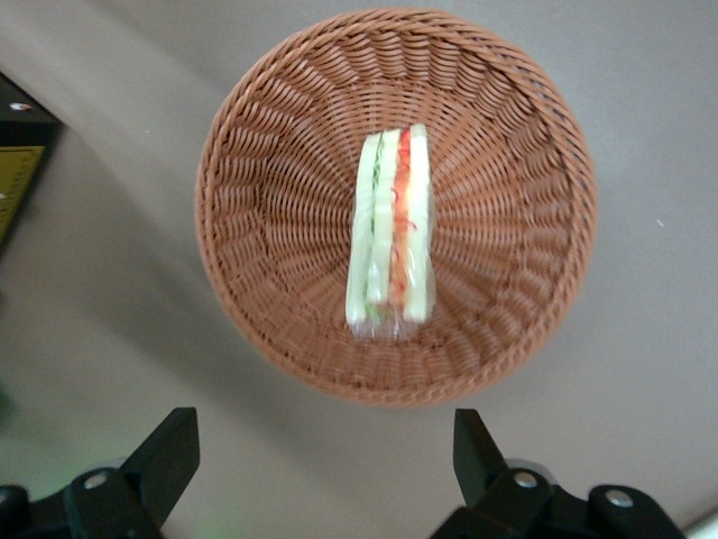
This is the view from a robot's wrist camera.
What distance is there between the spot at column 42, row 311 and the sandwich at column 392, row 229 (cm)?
From the spot at column 42, row 311 to the sandwich at column 392, row 229 it is 40 centimeters.
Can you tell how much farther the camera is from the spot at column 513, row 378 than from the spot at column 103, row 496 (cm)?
Subtracting the depth of the spot at column 103, row 496 from that of the spot at column 513, row 378 gives 30 centimeters.
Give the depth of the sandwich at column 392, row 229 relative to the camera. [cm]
From where the picture was taken, the sandwich at column 392, row 229 is about 28 centimeters away.
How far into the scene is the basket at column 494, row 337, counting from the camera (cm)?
The z-distance from the camera to the basket at column 494, row 337 is 35 centimeters.
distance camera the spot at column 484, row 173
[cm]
The photo places the spot at column 484, row 173 at a depth of 34 centimeters.
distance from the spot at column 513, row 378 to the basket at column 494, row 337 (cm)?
The estimated distance from the basket at column 494, row 337 to the spot at column 513, row 378 is 7 centimeters.
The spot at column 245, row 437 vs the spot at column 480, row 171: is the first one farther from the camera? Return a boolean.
true
